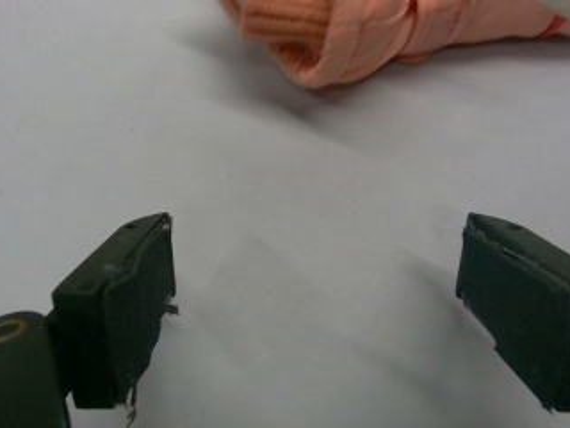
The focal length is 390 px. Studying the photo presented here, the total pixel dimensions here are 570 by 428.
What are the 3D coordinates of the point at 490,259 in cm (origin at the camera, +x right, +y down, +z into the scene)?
(4.3, 0.9, 8.0)

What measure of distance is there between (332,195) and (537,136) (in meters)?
0.081

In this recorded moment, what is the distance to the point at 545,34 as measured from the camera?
6.19 inches

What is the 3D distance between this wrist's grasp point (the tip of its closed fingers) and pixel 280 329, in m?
0.029

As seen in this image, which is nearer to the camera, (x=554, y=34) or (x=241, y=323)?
(x=241, y=323)

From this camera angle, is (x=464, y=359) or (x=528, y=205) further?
(x=528, y=205)

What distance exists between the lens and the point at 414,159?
5.51 inches

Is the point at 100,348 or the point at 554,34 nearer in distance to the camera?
the point at 100,348

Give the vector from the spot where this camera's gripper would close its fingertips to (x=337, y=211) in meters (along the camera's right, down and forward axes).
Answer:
(0.010, -0.007, 0.019)

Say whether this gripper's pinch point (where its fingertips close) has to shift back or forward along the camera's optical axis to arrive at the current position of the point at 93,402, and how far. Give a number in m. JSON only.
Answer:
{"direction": "back", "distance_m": 0.046}

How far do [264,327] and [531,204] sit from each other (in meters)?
0.098

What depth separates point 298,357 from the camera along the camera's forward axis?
0.110 metres

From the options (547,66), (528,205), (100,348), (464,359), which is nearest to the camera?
(100,348)

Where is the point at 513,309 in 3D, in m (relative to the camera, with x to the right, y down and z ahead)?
(0.044, 0.018, 0.074)

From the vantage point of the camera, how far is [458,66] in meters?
0.161

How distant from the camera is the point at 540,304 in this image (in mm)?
68

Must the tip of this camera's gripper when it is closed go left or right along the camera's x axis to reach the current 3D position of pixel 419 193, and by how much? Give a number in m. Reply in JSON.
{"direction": "right", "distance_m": 0.038}

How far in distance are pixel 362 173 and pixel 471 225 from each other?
0.054 metres

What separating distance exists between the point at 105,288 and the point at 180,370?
0.182ft

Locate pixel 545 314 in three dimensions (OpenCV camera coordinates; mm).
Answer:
(45, 17, 67)

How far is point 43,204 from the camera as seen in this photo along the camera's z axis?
5.35 inches

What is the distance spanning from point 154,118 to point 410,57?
107 mm

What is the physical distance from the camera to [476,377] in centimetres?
10.7

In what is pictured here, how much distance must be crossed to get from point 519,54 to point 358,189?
0.324 ft

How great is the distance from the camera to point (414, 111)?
15.0 centimetres

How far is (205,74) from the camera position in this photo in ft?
0.537

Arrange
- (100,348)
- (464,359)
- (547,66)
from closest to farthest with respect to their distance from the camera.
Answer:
1. (100,348)
2. (464,359)
3. (547,66)
